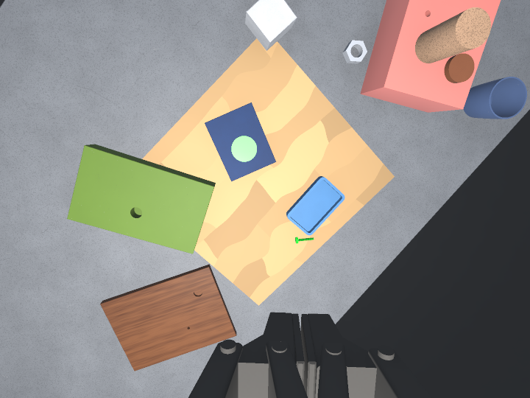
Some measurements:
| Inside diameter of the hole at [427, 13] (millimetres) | 7 millimeters |
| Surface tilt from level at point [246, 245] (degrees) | 0 degrees |
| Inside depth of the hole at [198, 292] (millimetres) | 4 millimeters |
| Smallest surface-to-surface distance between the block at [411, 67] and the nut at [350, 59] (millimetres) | 11 millimeters |
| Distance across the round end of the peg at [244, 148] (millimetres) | 34 millimeters |
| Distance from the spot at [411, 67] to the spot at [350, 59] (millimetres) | 82 millimeters |
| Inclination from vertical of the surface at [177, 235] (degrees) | 90 degrees |
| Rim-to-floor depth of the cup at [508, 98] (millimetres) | 51 millimeters |
